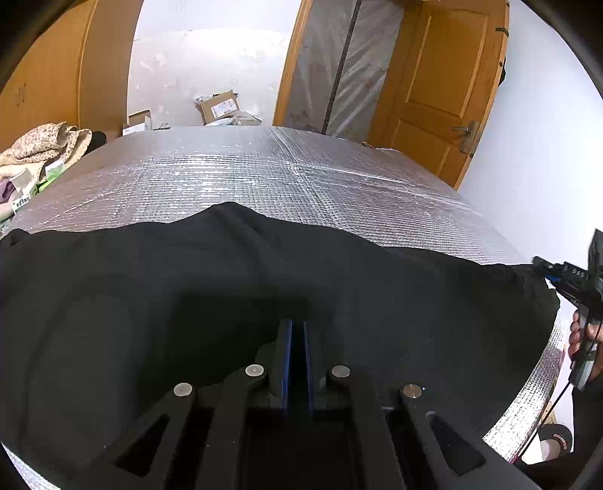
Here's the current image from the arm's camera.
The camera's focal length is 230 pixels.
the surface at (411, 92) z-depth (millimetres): 1069
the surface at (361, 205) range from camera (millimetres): 270
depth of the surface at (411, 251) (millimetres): 194
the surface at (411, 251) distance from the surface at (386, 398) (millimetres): 160
